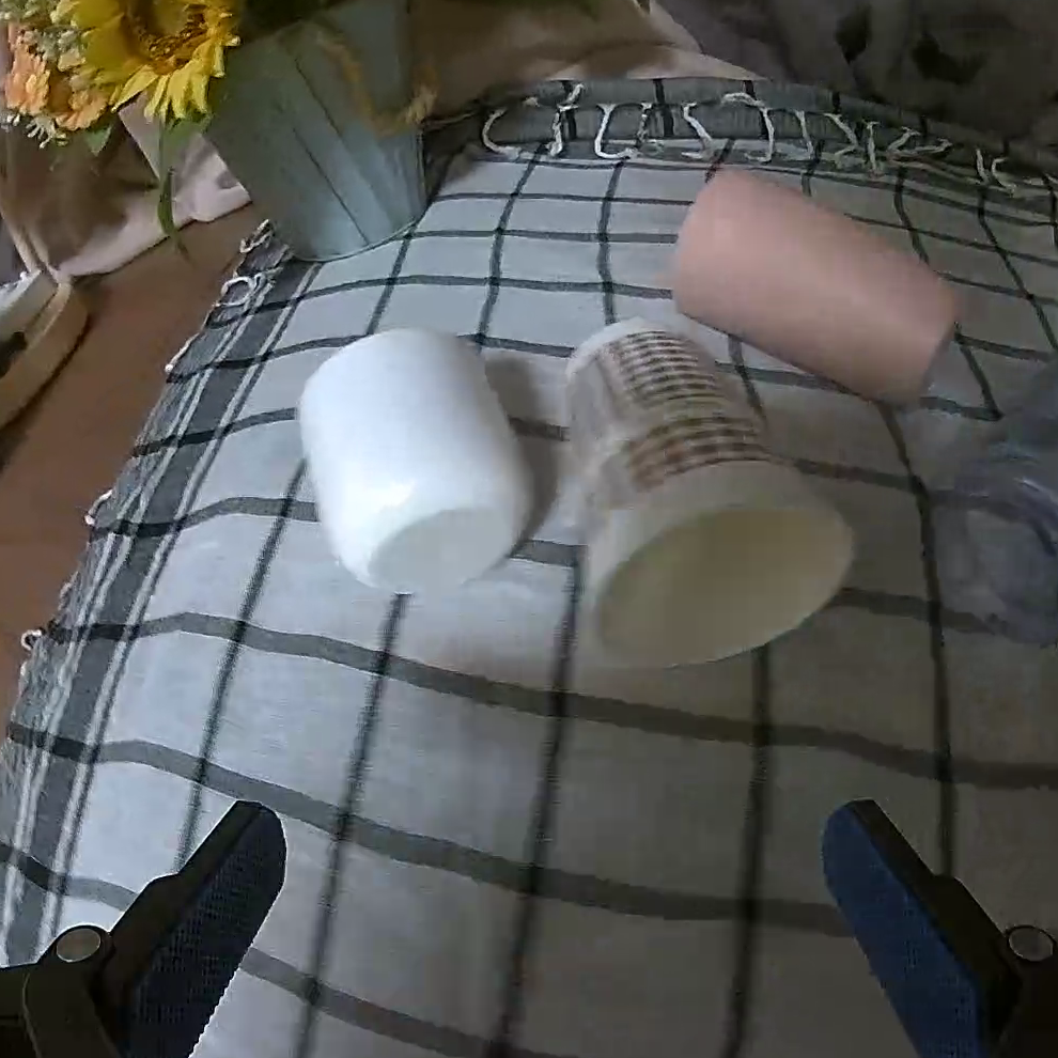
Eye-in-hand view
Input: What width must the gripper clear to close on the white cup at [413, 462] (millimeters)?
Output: Somewhere near 63mm.
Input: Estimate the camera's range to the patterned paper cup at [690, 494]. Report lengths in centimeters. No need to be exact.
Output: It's 14cm away.
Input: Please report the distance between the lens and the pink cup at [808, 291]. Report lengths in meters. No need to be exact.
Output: 0.21m or so.
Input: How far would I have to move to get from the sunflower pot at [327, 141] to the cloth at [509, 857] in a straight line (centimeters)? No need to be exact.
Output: Close to 36cm.
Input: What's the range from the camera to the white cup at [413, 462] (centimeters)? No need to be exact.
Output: Somewhere near 18cm.
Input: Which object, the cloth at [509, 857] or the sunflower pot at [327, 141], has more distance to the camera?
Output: Probably the sunflower pot.
